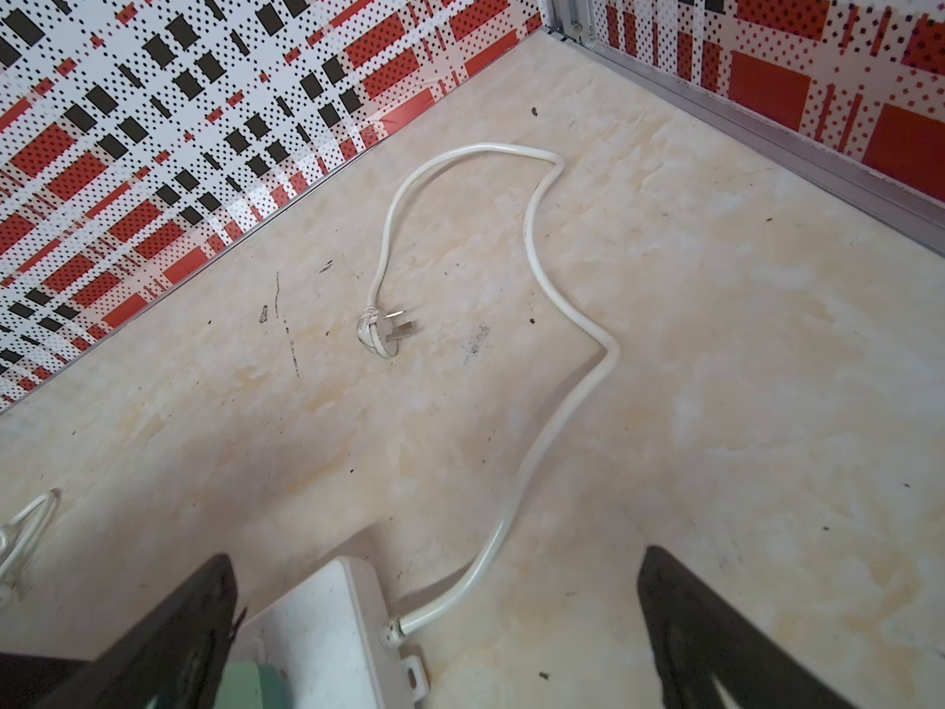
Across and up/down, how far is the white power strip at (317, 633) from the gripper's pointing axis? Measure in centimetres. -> Go 5.3cm left and 10.8cm down.
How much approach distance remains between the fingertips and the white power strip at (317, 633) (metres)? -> Looks like 0.052m.
